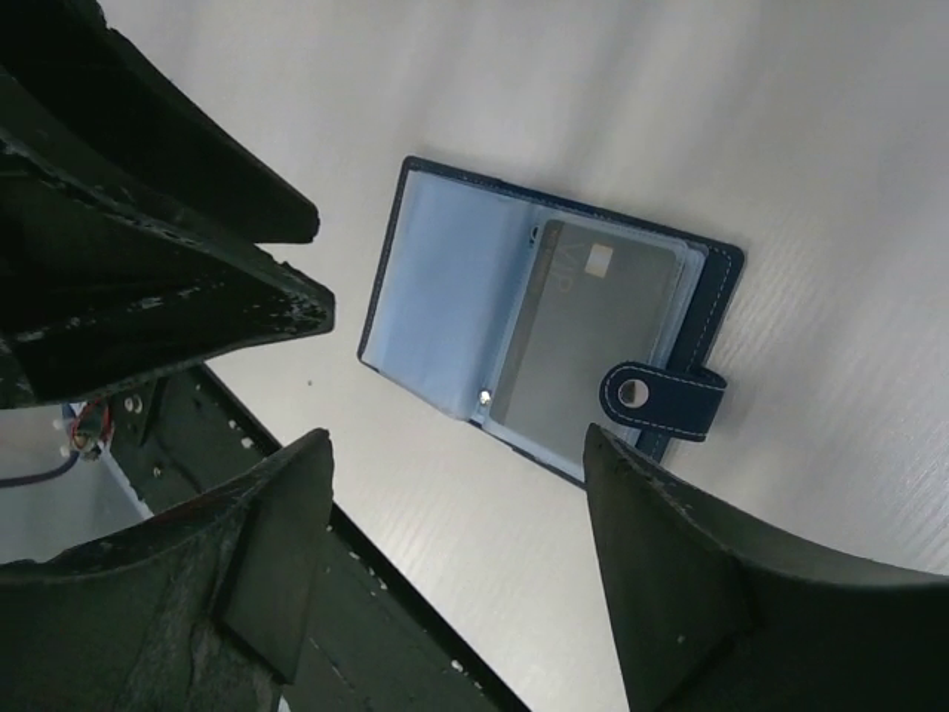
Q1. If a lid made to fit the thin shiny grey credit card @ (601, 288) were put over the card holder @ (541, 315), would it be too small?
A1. yes

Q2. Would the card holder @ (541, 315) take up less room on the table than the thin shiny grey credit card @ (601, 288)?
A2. no

